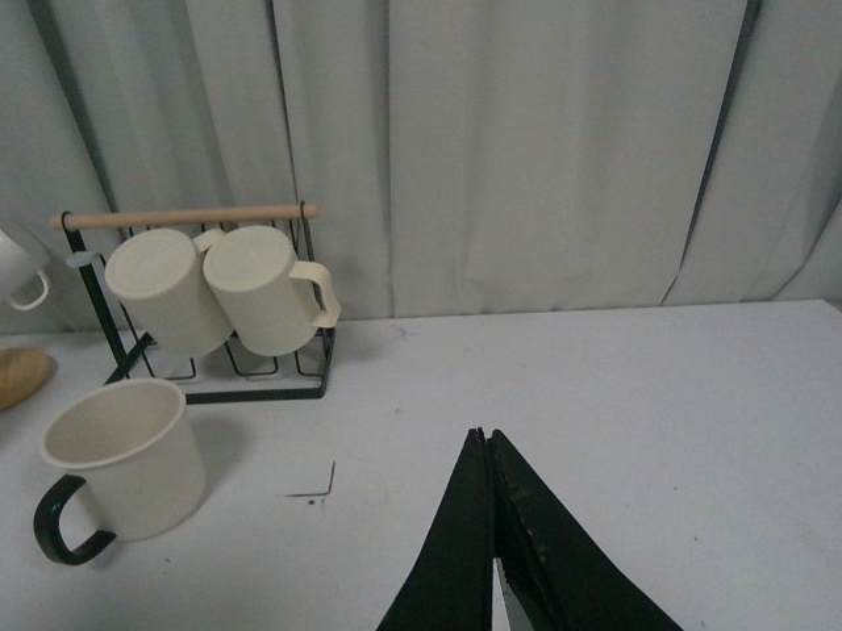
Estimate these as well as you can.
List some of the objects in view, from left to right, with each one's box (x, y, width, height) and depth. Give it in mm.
- white cup: [0, 230, 50, 82]; 471 mm
- white cup: [34, 379, 171, 186]; 417 mm
- black metal dish rack: [54, 201, 281, 204]; 536 mm
- white cup: [105, 229, 129, 127]; 422 mm
- white cup: [204, 226, 137, 130]; 436 mm

